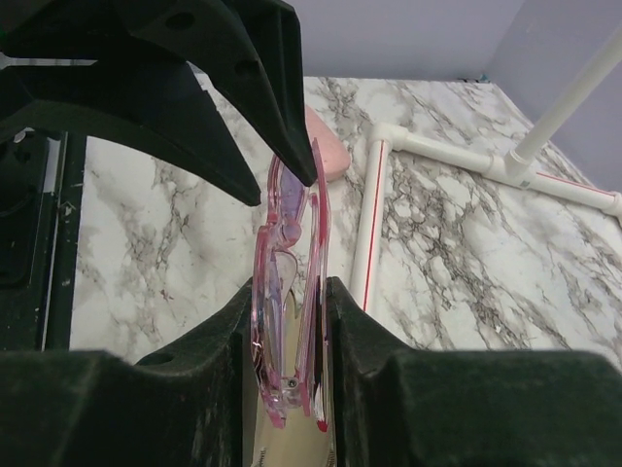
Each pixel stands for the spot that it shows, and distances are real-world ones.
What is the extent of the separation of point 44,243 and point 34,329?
8.7cm

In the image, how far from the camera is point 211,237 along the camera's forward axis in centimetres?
39.5

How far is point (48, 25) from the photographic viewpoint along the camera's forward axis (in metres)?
0.102

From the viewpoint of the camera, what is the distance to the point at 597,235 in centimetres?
52.2

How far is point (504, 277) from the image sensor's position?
44.2 centimetres

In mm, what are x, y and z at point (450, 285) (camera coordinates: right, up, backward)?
(150, -54, -419)

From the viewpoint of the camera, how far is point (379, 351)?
0.252 feet

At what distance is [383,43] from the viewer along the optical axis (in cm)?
66.9

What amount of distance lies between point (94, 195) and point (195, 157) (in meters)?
0.297

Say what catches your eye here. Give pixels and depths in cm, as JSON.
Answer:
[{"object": "pink-purple sunglasses", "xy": [289, 242], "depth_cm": 14.4}]

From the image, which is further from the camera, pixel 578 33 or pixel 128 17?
pixel 578 33

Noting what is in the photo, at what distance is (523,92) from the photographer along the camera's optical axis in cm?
71.2

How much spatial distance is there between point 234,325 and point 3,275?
1.104ft

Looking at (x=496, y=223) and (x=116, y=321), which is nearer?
(x=116, y=321)

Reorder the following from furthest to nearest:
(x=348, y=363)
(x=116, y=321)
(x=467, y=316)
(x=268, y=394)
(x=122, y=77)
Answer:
(x=467, y=316)
(x=116, y=321)
(x=122, y=77)
(x=268, y=394)
(x=348, y=363)

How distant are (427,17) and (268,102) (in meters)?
0.643

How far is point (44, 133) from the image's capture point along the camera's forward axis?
0.429 metres

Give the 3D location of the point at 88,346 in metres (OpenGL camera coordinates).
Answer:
(-0.184, -0.090, -0.308)
